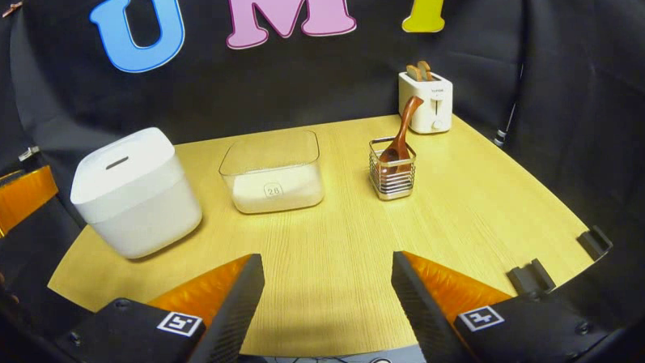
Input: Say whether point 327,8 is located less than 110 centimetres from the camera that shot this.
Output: yes
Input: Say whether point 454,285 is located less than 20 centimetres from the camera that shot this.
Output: yes
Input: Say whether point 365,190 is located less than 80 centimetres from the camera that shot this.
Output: yes
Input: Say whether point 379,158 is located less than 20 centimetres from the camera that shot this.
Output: no
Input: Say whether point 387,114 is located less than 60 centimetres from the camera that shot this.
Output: no
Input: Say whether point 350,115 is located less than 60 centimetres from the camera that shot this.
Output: no
